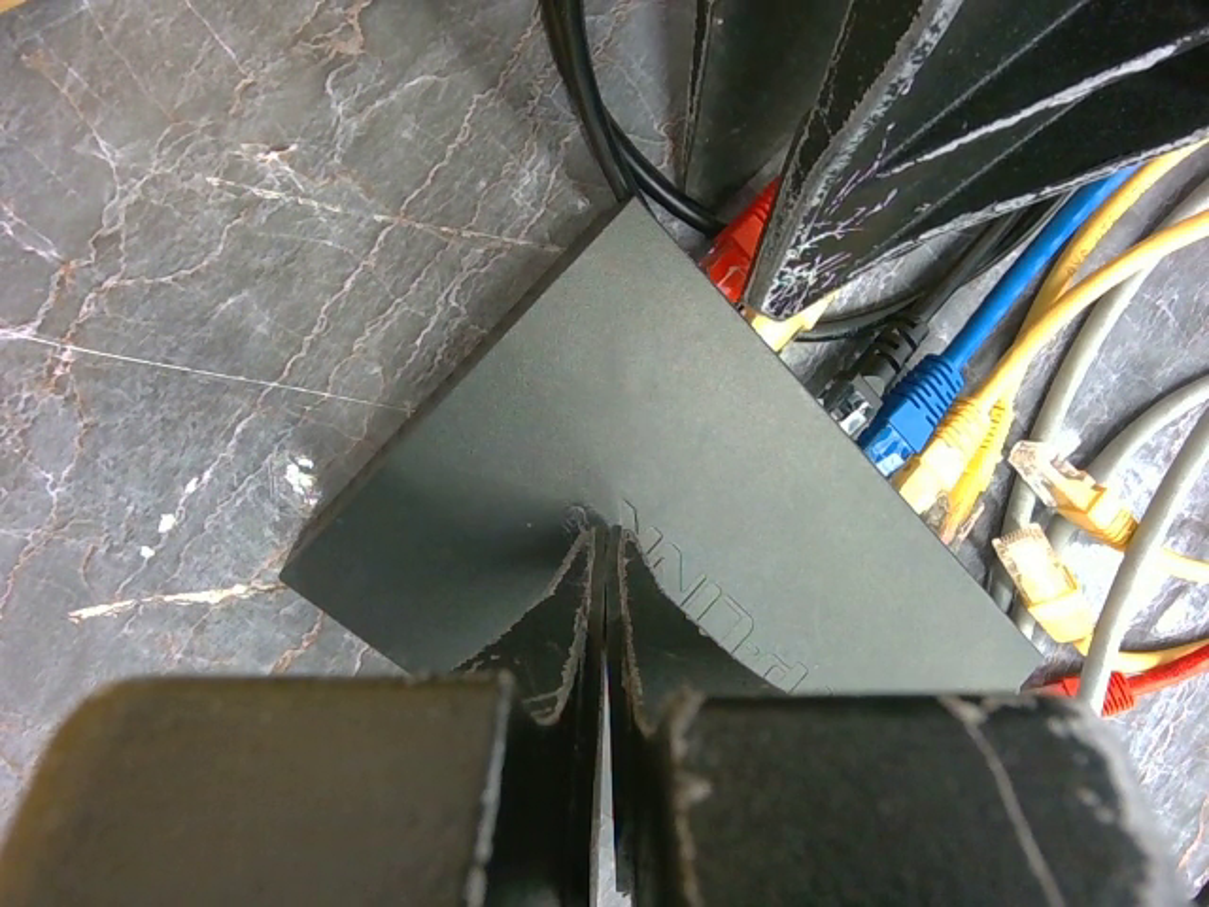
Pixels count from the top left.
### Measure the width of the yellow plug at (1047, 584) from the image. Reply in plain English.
It measures about 0.5 inches.

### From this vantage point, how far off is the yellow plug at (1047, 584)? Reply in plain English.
I'd estimate 7.3 inches.

